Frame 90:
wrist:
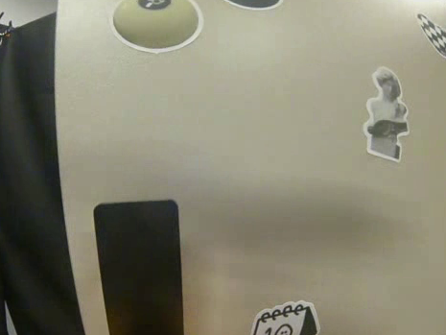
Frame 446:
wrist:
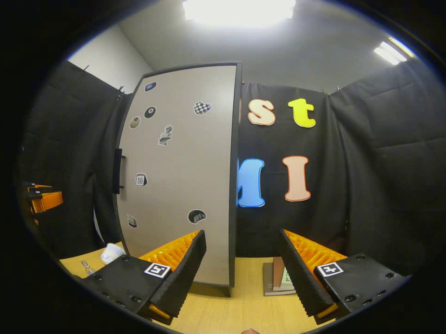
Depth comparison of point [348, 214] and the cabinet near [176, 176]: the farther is point [348, 214].
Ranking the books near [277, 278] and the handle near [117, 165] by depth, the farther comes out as the books.
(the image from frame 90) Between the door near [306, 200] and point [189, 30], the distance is 0.117 meters.
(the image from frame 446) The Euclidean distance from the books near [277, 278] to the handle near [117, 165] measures 0.994 meters.
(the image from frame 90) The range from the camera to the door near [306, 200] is 0.153 meters.
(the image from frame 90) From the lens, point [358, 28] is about 0.167 meters away.
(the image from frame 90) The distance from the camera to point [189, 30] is 0.150 meters.
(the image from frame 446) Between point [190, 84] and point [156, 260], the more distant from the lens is point [190, 84].
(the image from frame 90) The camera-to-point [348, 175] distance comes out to 0.160 meters.
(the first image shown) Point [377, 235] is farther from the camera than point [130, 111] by 0.022 meters.
